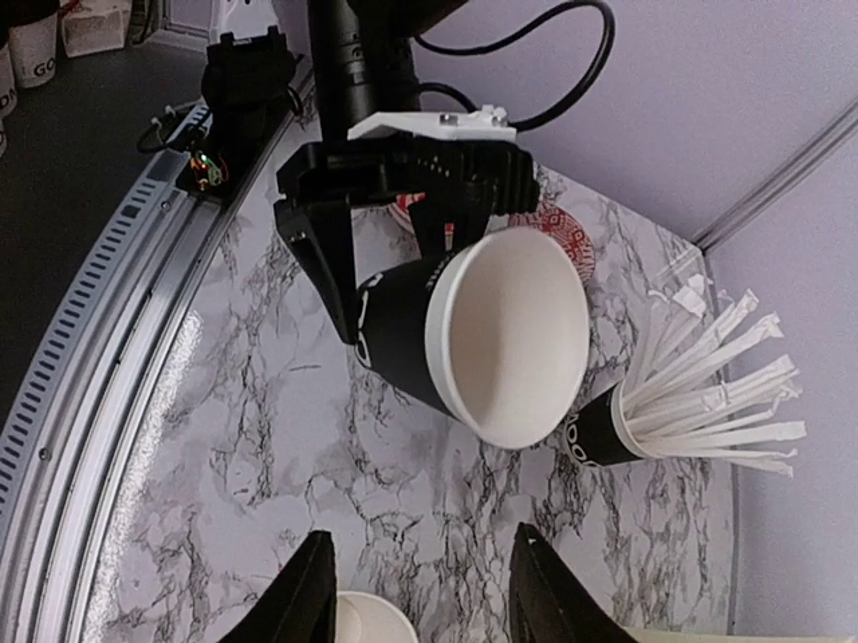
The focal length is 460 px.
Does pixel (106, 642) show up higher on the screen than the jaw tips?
no
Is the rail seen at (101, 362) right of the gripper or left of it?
left
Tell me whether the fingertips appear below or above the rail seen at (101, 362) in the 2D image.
below
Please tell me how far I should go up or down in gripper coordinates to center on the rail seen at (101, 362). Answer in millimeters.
down by 97
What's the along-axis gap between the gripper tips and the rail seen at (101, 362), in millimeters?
231
